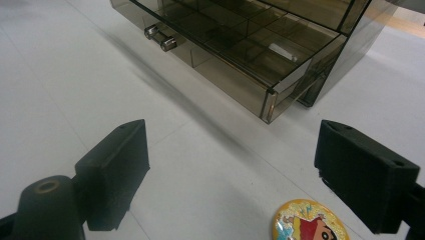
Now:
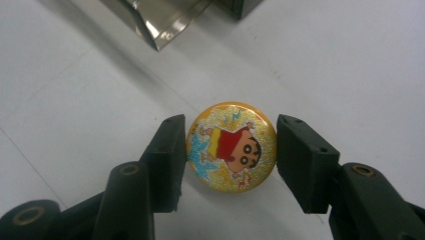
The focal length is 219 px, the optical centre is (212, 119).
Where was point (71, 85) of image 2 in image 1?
[173, 149]
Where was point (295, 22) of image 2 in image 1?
[354, 112]
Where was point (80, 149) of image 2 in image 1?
[183, 208]
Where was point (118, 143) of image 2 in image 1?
[219, 205]
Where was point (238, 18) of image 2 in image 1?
[309, 106]
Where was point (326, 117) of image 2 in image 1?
hidden
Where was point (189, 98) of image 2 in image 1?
[280, 167]
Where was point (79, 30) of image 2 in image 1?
[179, 106]
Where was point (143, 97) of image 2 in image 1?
[238, 164]
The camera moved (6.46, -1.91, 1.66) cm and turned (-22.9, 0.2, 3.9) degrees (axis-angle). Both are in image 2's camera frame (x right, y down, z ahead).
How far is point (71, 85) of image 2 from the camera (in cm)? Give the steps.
Match in image 1: (173, 149)
Lens distortion: small
With the camera's turn undone = (173, 149) rotated by (22.9, -0.2, -3.9) degrees = (170, 63)
Shift in x = 170 - 71 = 99 px
Pixels from centre = 170 - 212 = -42 px
Depth = (focal length * move right - pixels from centre * move ahead) / shift = (219 * 6.46 - (-42) * 1.66) / 99 = (1414.74 - (-69.72)) / 99 = 1484.46 / 99 = 15.0 cm
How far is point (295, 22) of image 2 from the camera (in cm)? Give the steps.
Match in image 1: (354, 112)
Lens distortion: small
With the camera's turn undone = (354, 112) rotated by (22.9, -0.2, -3.9) degrees = (364, 7)
Shift in x = 364 - 295 = 69 px
Pixels from centre = 364 - 212 = 152 px
Depth = (focal length * move right - pixels from centre * move ahead) / shift = (219 * 6.46 - 152 * 1.66) / 69 = (1414.74 - 252.32) / 69 = 1162.42 / 69 = 16.8 cm
